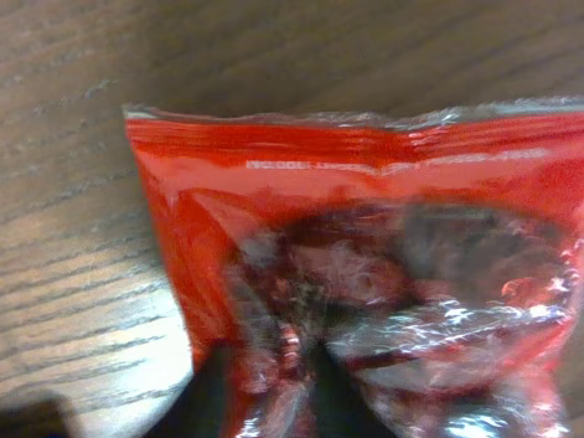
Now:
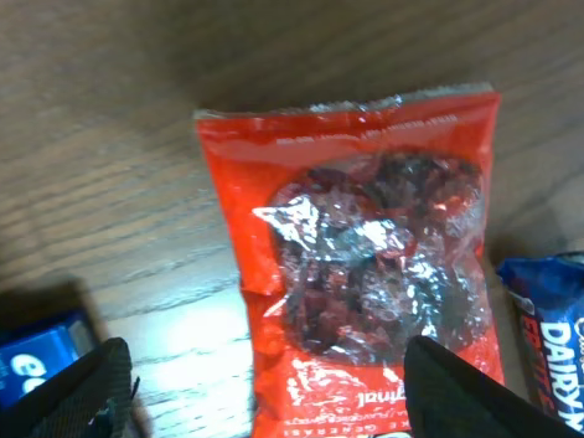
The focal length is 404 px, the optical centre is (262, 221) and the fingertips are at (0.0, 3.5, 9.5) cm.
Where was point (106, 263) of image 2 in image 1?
[99, 378]
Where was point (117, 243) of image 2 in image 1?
[115, 353]
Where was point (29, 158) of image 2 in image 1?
out of view
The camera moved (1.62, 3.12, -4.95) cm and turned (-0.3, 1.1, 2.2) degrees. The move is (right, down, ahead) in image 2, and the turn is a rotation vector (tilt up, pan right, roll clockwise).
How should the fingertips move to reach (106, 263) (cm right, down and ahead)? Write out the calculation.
Match in image 1: (99, 378)
Lens distortion: small
Without the rotation = (99, 378) rotated by (0.3, -1.1, -2.2) degrees = (96, 383)
Shift in y = 383 - 263 = 120 px
Pixels from centre = 383 - 221 = 162 px
Depth = (focal length · move down - pixels from centre · move ahead) / shift = (404 · 3.12 - 162 · (-4.95)) / 120 = (1260.48 - (-801.9)) / 120 = 2062.38 / 120 = 17.2 cm
Right of the camera = (x - centre x) · depth / focal length = (106 - 262) · 17.2 / 404 = -6.6 cm
Down from the camera = (y - centre y) · depth / focal length = (263 - 221) · 17.2 / 404 = 1.8 cm
From the fingertips = (right, down, depth) - fingertips = (-6.6, 1.8, 17.2) - (0.0, 3.5, 9.5) = (-6.6, -1.7, 7.7) cm
Between the fingers? no
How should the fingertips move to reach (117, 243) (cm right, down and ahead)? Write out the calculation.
Match in image 1: (115, 353)
Lens distortion: small
Without the rotation = (115, 353) rotated by (0.3, -1.1, -2.2) degrees = (112, 357)
Shift in y = 357 - 243 = 114 px
Pixels from centre = 357 - 221 = 136 px
Depth = (focal length · move down - pixels from centre · move ahead) / shift = (404 · 3.12 - 136 · (-4.95)) / 114 = (1260.48 - (-673.2)) / 114 = 1933.68 / 114 = 17.0 cm
Right of the camera = (x - centre x) · depth / focal length = (117 - 262) · 17.0 / 404 = -6.1 cm
Down from the camera = (y - centre y) · depth / focal length = (243 - 221) · 17.0 / 404 = 0.9 cm
From the fingertips = (right, down, depth) - fingertips = (-6.1, 0.9, 17.0) - (0.0, 3.5, 9.5) = (-6.1, -2.6, 7.5) cm
Between the fingers? no
